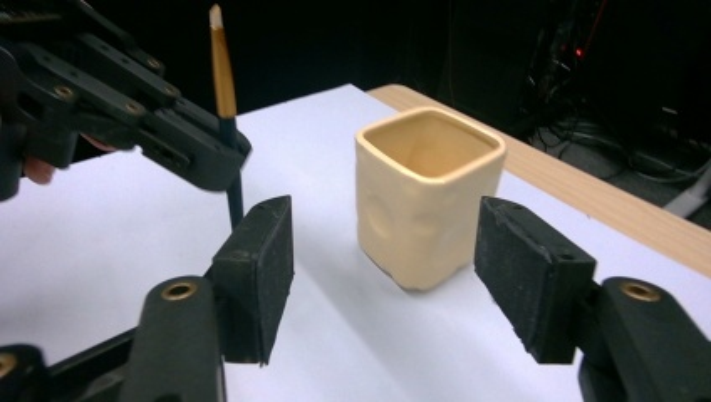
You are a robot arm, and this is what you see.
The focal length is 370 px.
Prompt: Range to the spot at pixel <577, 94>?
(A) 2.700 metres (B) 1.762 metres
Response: B

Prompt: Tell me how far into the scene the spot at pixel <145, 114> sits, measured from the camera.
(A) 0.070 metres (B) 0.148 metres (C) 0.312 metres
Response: B

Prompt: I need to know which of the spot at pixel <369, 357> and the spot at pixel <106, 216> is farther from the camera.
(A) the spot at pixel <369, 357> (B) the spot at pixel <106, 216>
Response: B

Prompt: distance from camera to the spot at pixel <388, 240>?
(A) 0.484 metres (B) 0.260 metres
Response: B

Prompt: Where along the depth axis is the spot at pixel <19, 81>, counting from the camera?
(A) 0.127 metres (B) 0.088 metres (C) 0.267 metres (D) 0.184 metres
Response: A

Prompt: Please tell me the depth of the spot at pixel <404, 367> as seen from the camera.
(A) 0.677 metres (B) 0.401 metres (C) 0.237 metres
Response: C

